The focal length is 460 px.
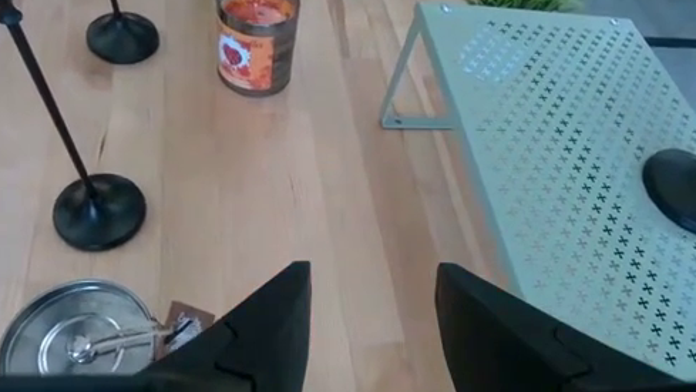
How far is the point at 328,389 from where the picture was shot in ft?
1.113

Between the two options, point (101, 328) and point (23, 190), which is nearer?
point (101, 328)

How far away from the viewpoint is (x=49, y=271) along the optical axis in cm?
33.7

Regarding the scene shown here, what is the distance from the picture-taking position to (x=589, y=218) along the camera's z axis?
0.992 ft

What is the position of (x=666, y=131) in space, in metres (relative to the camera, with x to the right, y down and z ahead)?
(0.250, -0.050, 0.368)

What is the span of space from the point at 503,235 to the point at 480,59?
15.4 centimetres

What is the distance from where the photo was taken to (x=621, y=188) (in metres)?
0.324

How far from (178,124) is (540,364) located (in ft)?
1.386

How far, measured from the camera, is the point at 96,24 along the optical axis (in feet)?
1.505

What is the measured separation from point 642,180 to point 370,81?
11.25 inches

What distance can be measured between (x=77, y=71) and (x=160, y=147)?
4.69 inches

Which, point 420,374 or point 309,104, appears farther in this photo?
point 309,104

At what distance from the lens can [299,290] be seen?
0.088m

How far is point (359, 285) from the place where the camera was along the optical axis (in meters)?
0.388

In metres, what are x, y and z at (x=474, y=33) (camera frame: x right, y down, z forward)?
(0.101, -0.130, 0.377)

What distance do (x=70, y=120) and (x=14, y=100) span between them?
5.3cm

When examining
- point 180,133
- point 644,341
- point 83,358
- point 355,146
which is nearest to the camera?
point 83,358

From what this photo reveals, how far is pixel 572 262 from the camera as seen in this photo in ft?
0.920

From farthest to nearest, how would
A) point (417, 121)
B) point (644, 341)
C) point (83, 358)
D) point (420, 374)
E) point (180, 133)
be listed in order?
point (417, 121) > point (180, 133) > point (420, 374) > point (644, 341) > point (83, 358)

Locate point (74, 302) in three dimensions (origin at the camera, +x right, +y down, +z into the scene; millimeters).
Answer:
(-152, 59, 250)

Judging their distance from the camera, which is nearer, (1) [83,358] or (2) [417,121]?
(1) [83,358]

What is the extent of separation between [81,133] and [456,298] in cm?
41.2

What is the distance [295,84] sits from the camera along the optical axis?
1.615 ft
